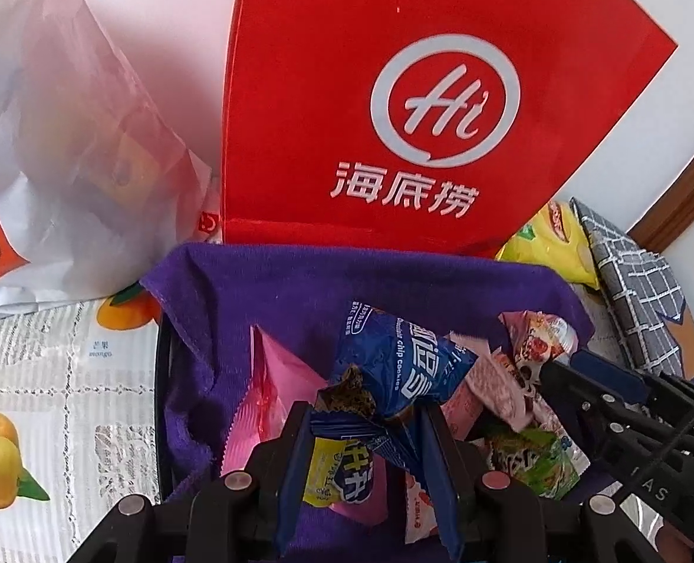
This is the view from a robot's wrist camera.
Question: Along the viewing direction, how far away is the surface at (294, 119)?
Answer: roughly 171 mm

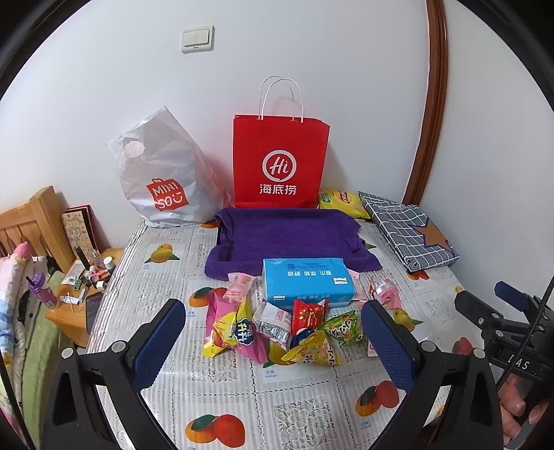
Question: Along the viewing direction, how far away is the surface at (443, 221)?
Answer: roughly 585 mm

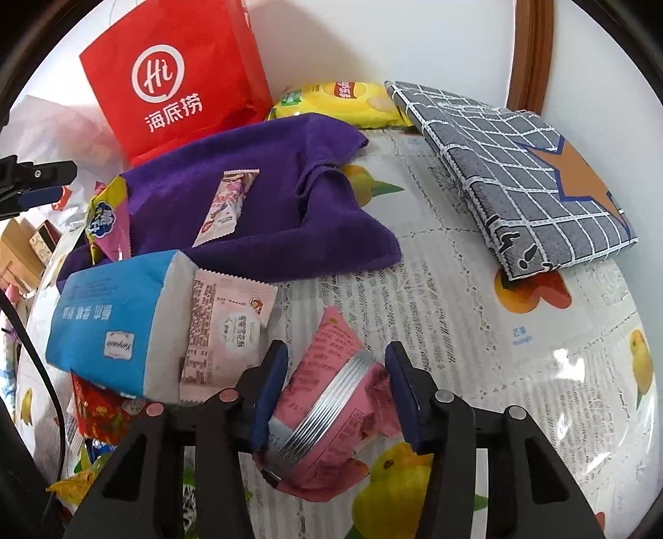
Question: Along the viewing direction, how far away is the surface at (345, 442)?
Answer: roughly 81 mm

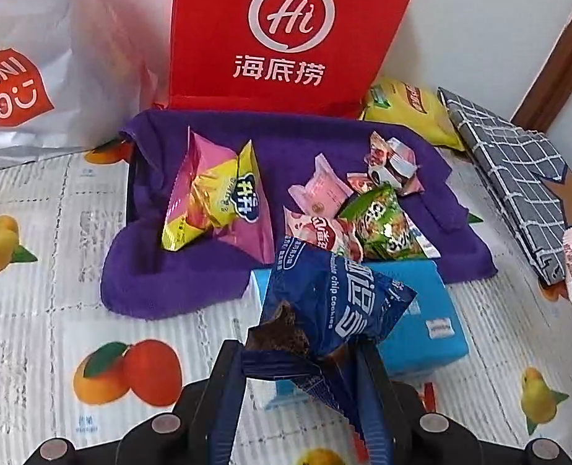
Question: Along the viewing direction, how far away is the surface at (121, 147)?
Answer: roughly 381 mm

